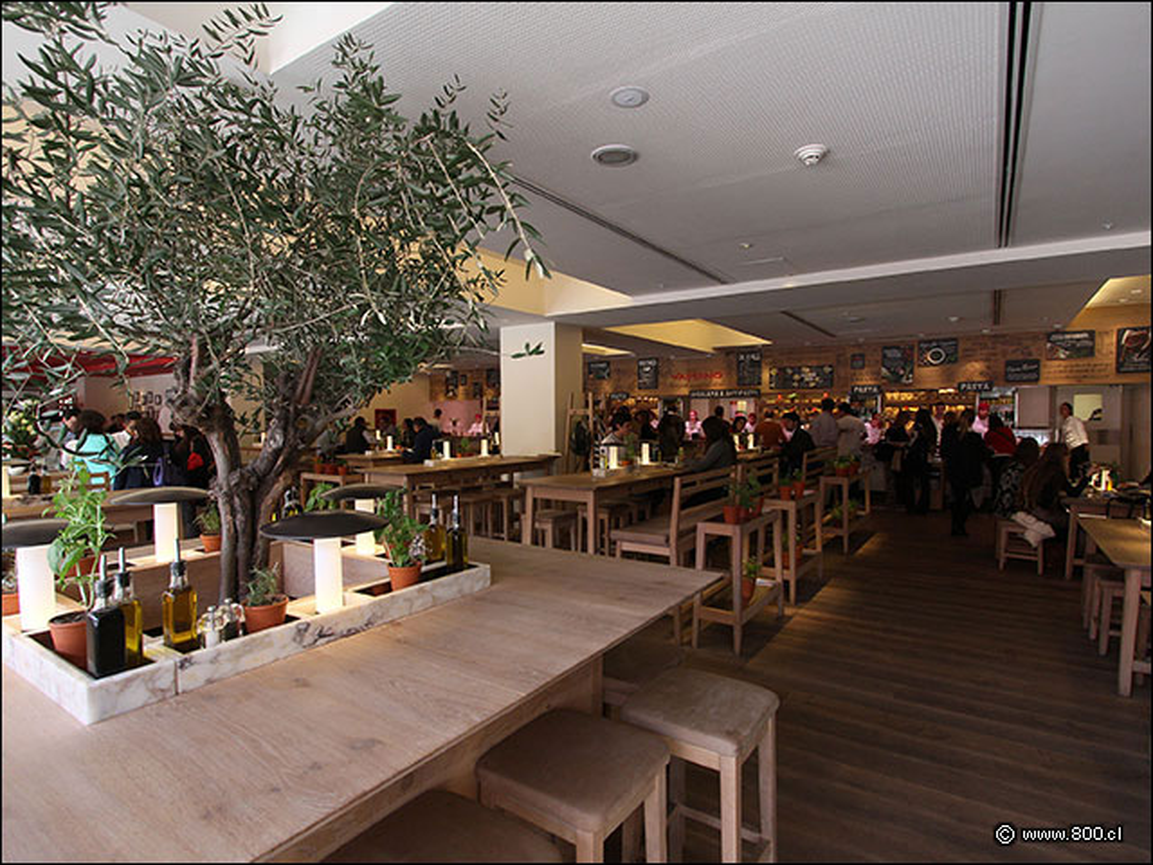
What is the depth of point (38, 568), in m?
1.412
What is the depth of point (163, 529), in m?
2.039
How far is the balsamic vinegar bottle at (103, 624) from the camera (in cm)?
126.7
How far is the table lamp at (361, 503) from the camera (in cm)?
212.5
